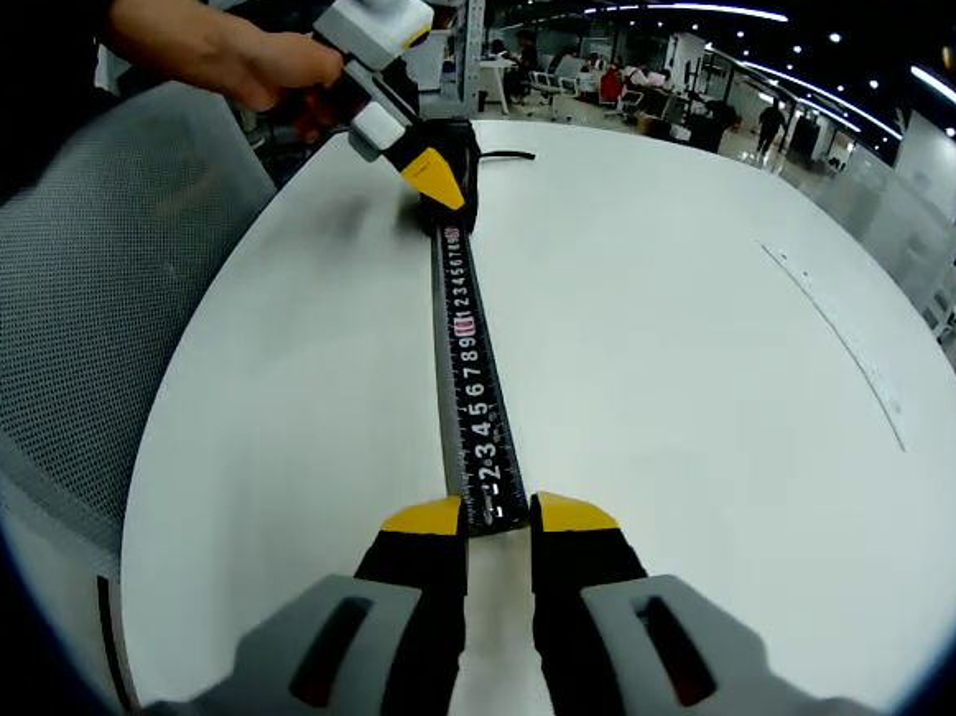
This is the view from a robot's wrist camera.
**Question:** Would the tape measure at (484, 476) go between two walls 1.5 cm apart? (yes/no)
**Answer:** no

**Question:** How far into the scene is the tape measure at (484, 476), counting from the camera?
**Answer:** 4.9 in

